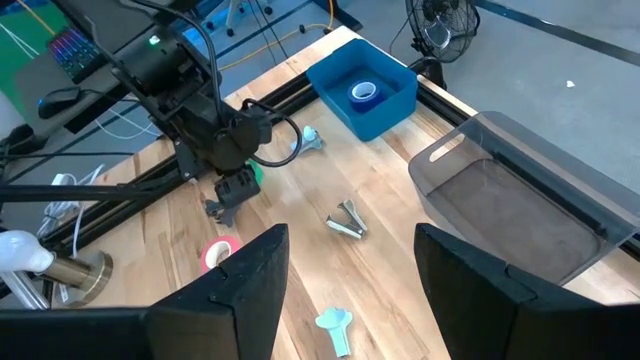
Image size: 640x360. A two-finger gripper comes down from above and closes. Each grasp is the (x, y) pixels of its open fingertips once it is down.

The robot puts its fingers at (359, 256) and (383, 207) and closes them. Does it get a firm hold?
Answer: No

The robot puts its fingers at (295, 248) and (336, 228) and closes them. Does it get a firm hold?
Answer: No

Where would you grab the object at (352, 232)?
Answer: [[325, 233], [366, 212]]

